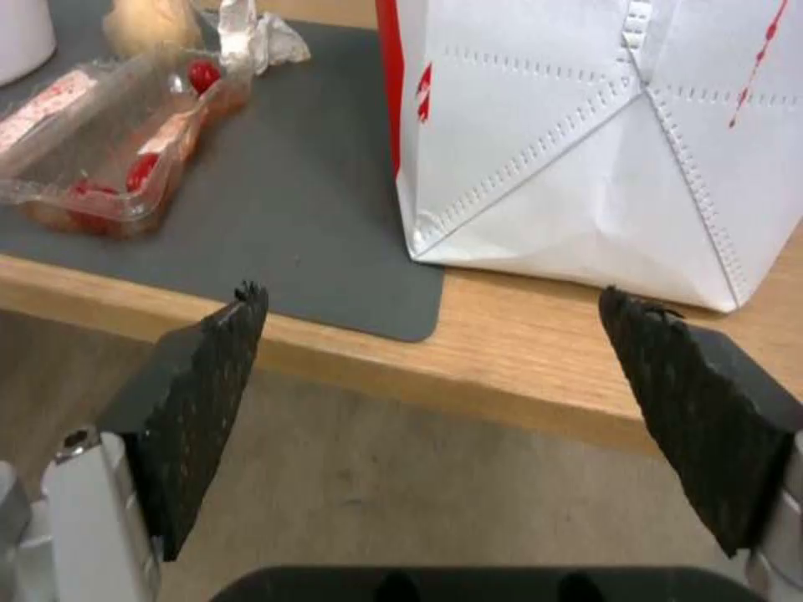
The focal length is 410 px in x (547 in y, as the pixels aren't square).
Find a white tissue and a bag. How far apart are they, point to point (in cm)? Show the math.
White tissue: at (255, 40), depth: about 41.7 cm
Bag: at (600, 143), depth: about 20.2 cm
Gap across the image: about 28.9 cm
Depth gap = 41.7 - 20.2 = 21.5 cm
Straight-line distance = sqrt(gap across the image^2 + depth gap^2) = sqrt(28.9^2 + 21.5^2) = 36.0 cm
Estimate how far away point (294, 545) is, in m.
0.794
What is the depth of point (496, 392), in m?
0.214
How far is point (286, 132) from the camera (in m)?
0.357
